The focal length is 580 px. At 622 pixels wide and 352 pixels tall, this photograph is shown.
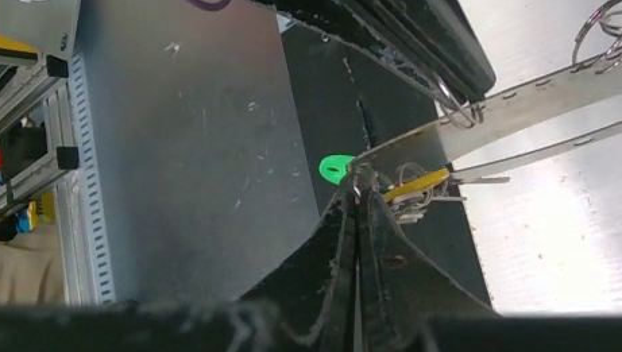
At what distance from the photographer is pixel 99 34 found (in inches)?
28.19

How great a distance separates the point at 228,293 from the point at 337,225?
45.3 cm

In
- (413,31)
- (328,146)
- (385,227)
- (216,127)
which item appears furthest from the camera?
(216,127)

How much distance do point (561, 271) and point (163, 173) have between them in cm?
41.9

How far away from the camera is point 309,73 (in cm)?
47.8

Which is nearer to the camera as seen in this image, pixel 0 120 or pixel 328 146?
pixel 328 146

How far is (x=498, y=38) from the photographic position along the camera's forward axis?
362 millimetres

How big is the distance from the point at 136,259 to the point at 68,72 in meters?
0.278

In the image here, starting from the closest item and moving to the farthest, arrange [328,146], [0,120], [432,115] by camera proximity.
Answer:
[432,115], [328,146], [0,120]

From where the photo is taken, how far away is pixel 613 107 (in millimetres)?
314

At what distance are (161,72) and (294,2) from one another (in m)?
0.530

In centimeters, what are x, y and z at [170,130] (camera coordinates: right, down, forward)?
(-14.3, -4.8, 61.3)

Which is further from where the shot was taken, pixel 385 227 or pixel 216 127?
pixel 216 127

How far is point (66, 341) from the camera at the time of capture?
0.034 metres

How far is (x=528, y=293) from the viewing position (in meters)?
0.353

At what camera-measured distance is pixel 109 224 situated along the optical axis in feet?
2.280

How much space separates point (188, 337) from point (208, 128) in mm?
548

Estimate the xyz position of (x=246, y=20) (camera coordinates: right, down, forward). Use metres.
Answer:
(-0.059, -0.143, 0.533)

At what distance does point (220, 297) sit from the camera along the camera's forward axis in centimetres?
55.9

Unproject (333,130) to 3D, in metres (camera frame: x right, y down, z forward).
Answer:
(0.019, -0.037, 0.460)

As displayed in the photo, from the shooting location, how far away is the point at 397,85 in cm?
41.8

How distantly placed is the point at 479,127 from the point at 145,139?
1.738ft

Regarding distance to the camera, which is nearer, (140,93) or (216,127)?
(216,127)
